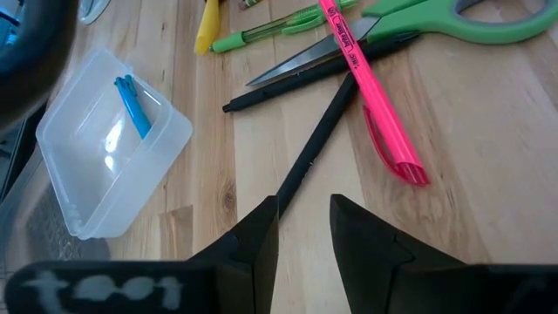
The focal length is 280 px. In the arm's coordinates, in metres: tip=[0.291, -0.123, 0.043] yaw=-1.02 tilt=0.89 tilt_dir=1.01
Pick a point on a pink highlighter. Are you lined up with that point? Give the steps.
Pink highlighter: at (370, 96)
Going straight down, the gripper lands at: (348, 230)
Error right in the picture ≈ 0.025 m
Error up in the picture ≈ 0.069 m
Picture right, in the arm's axes = (cos(yaw), sin(yaw)) = (cos(-1.02), sin(-1.02)) = (0.523, -0.852)
Picture up, in the arm's axes = (-sin(yaw), cos(yaw)) = (0.852, 0.523)
Move = error right × picture right + error up × picture up = 0.025 × (0.523, -0.852) + 0.069 × (0.852, 0.523) = (0.072, 0.015) m
Target = tip + move = (0.291, -0.123) + (0.072, 0.015) = (0.363, -0.108) m
Distance to move = √(0.072² + 0.015²) = 0.074 m
Lined up (within 0.02 m)? 0.074 ≥ 0.02, so no
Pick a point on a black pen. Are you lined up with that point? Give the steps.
Black pen: at (318, 139)
Going straight down, the gripper lands at: (348, 230)
Error right in the picture ≈ -0.010 m
Error up in the picture ≈ 0.056 m
Picture right, in the arm's axes = (cos(yaw), sin(yaw)) = (cos(-1.02), sin(-1.02)) = (0.523, -0.852)
Picture up, in the arm's axes = (-sin(yaw), cos(yaw)) = (0.852, 0.523)
Move = error right × picture right + error up × picture up = -0.010 × (0.523, -0.852) + 0.056 × (0.852, 0.523) = (0.042, 0.038) m
Target = tip + move = (0.291, -0.123) + (0.042, 0.038) = (0.333, -0.085) m
Distance to move = √(0.042² + 0.038²) = 0.057 m
Lined up (within 0.02 m)? 0.057 ≥ 0.02, so no
